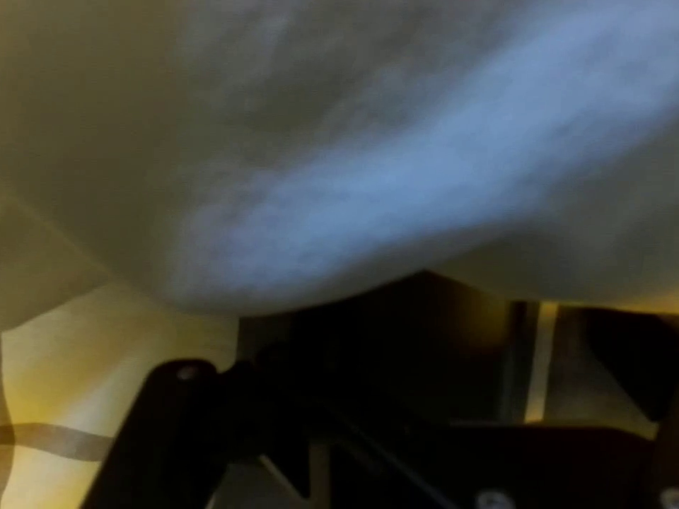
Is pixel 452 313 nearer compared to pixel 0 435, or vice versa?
pixel 452 313

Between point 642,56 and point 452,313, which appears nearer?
point 642,56

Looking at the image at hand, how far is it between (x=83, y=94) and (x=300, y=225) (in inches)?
1.43

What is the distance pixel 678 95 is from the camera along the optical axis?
0.062m

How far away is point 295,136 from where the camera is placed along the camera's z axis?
0.071 metres

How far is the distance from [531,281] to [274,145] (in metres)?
0.047

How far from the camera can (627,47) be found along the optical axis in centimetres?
6.1

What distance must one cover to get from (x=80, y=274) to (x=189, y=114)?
60 mm

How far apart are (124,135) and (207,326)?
0.293 feet

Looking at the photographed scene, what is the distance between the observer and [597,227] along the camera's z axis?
7.5cm

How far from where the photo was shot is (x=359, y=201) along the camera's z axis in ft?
0.238

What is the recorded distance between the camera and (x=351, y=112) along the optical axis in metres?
0.069

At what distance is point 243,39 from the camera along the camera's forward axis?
6.8 centimetres

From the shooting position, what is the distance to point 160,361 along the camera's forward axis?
0.161 metres

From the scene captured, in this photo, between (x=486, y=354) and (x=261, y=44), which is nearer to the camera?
(x=261, y=44)

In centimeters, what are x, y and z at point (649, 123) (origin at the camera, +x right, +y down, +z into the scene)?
(3.9, -1.7, 6.5)

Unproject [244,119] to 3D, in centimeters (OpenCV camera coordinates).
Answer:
(-1.3, -1.9, 7.2)

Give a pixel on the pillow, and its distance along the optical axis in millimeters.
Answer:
(399,155), 70 millimeters
